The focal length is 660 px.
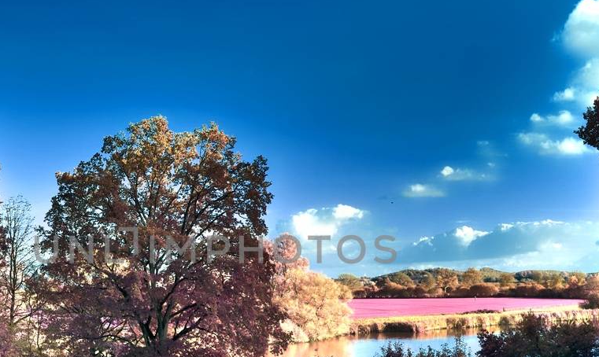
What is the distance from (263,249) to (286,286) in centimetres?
2433

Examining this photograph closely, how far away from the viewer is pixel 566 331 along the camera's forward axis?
1215 inches

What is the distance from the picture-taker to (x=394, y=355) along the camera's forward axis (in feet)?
112

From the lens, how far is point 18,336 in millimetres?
26744

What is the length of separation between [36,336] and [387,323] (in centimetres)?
3651

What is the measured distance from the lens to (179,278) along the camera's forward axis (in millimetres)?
25613

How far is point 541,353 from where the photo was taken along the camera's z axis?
30663 mm

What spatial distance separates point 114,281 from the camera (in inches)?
1022

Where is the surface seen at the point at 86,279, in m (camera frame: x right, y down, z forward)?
(-9.06, 4.27, 26.57)

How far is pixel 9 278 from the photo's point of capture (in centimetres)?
2949

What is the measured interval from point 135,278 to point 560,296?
1670 inches

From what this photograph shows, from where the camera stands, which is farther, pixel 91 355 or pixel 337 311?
pixel 337 311

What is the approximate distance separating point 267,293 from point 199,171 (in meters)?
5.97

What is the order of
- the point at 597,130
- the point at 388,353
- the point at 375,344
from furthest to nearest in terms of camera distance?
the point at 375,344
the point at 388,353
the point at 597,130

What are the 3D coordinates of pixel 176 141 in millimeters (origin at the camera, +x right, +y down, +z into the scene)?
(-5364, -1545, 28095)

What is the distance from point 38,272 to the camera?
27.6 meters

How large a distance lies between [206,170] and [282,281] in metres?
26.7

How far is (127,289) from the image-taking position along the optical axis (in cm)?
2560

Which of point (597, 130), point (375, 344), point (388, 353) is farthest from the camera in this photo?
point (375, 344)

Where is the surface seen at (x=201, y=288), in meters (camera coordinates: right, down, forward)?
(-3.89, 4.34, 25.27)

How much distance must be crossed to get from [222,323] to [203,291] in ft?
6.67

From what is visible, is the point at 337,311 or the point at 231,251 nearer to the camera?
the point at 231,251

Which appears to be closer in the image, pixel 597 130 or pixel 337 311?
pixel 597 130
